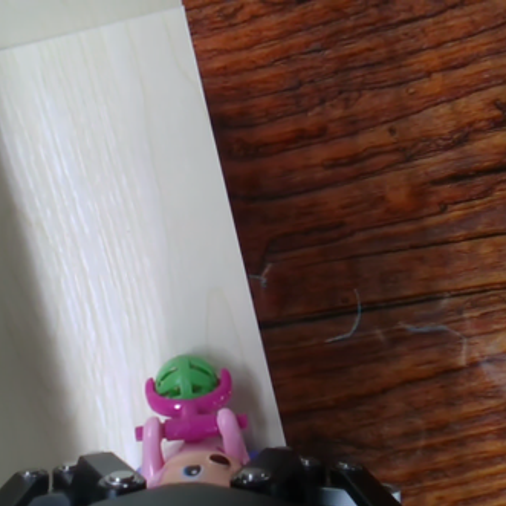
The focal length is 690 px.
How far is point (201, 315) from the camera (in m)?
0.303
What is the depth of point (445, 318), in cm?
57.0
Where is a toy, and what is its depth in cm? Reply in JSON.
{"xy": [188, 395], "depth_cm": 28.0}
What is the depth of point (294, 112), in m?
0.550
